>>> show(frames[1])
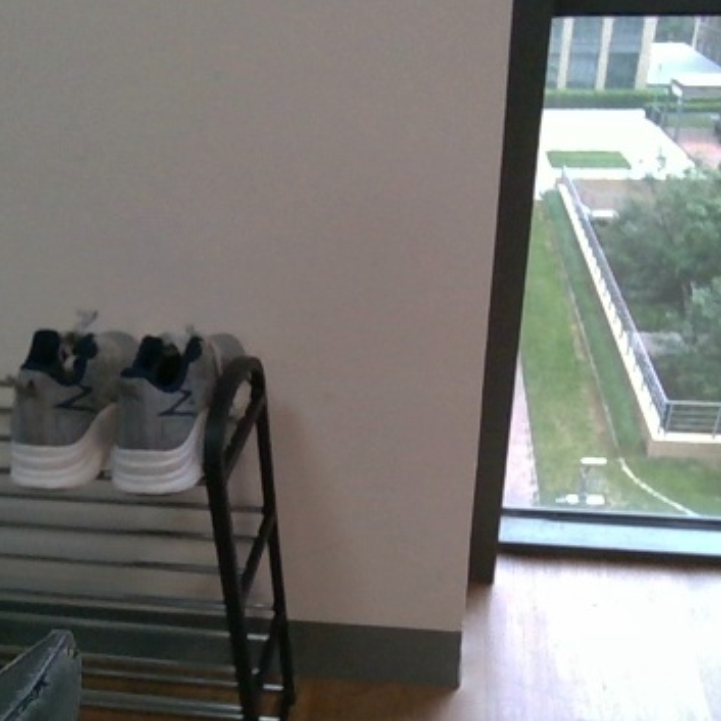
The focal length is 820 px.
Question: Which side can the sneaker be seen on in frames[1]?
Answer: left

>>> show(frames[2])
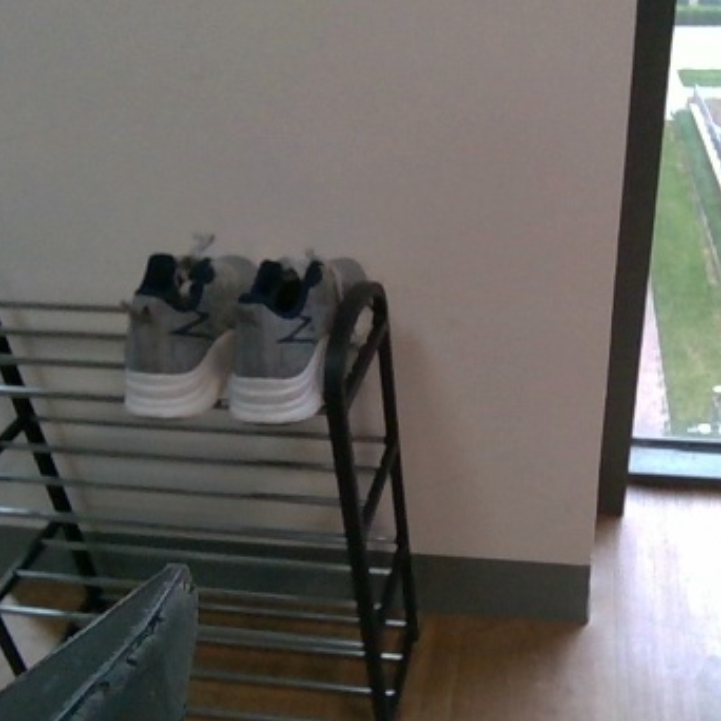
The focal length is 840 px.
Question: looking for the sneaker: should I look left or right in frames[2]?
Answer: left

